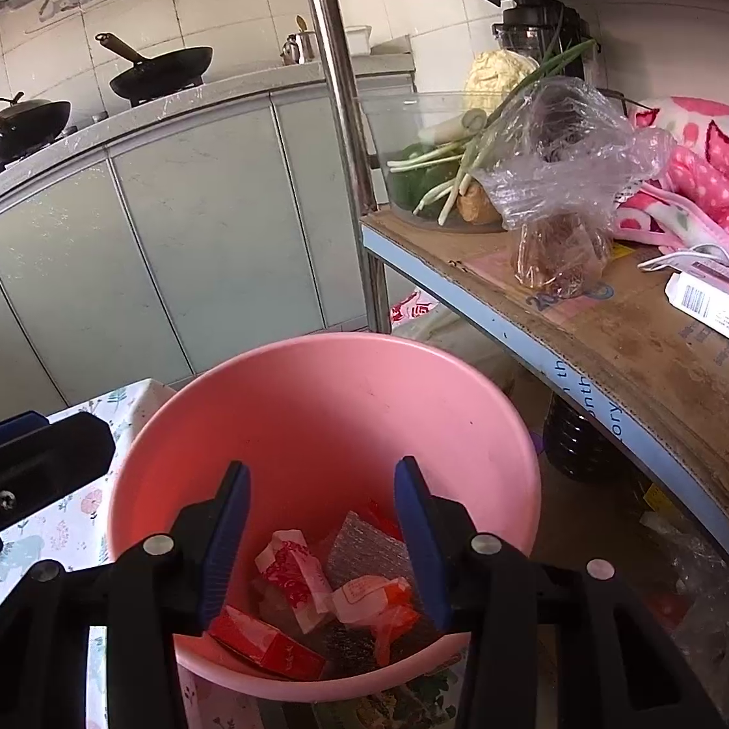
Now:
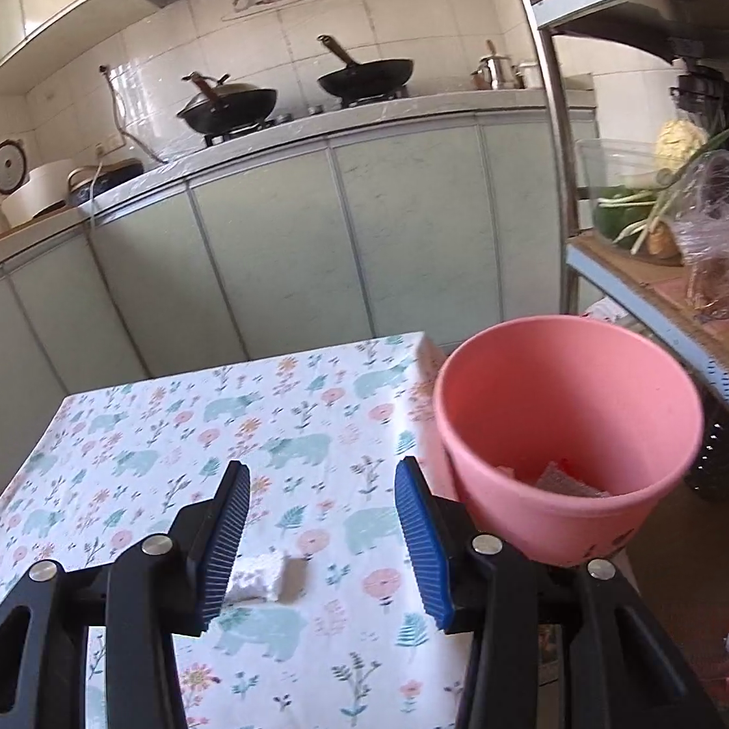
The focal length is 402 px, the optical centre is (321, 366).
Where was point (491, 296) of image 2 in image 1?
[305, 290]
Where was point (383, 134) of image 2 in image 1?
[165, 133]
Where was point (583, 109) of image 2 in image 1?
[399, 74]
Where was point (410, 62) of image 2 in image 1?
[207, 50]
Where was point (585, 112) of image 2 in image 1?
[402, 76]
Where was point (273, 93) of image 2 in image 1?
[66, 106]
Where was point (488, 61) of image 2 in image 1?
[294, 38]
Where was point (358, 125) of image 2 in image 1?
[137, 128]
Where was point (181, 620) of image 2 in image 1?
on the gripper
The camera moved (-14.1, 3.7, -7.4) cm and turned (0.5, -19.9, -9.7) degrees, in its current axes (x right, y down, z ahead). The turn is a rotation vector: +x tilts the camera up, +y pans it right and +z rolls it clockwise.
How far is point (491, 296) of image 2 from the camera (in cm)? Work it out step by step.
In image 1: (305, 290)
Lens distortion: too large to triangulate
Depth by eye ≈ 109.4 cm
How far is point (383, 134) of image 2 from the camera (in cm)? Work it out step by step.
In image 1: (165, 133)
Lens distortion: too large to triangulate
Depth by eye ≈ 88.2 cm
